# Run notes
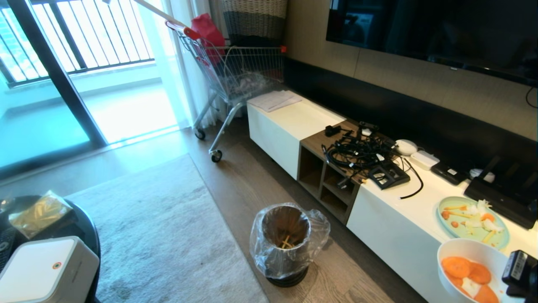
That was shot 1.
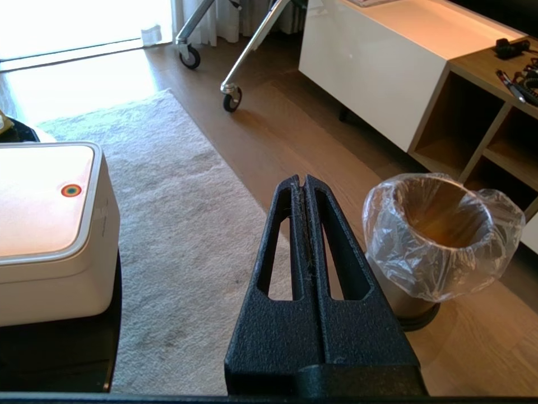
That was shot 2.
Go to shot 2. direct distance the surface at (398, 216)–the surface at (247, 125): 0.87 metres.
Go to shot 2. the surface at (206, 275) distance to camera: 0.94 metres.
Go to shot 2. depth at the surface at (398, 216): 0.69 metres.
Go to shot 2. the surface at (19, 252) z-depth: 0.28 metres.
